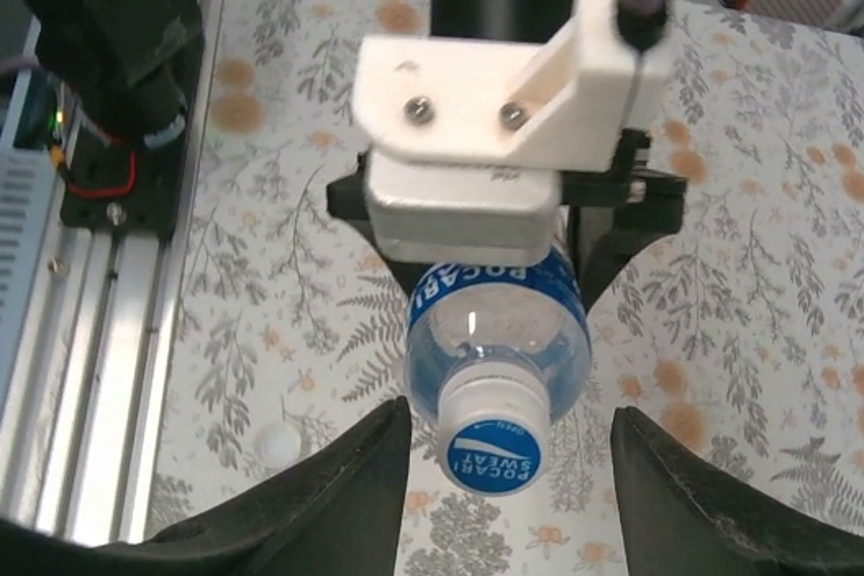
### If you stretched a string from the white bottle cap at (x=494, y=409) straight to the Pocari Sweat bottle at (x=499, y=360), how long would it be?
1.8 cm

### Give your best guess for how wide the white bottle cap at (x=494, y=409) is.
2.9 cm

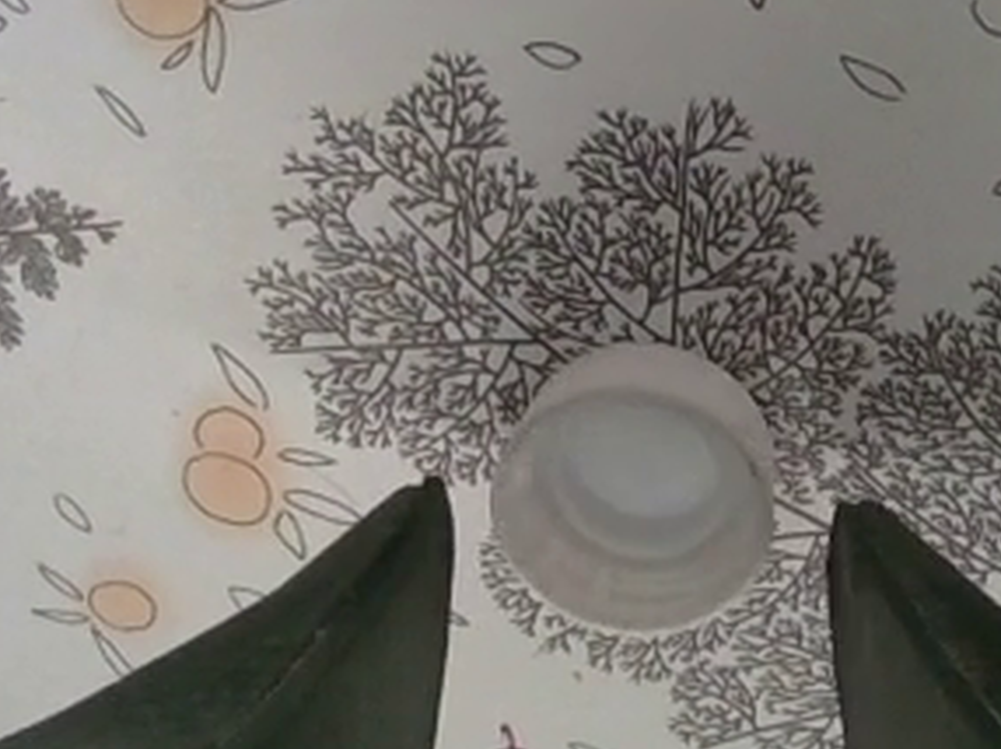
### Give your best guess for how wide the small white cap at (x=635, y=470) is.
3.2 cm

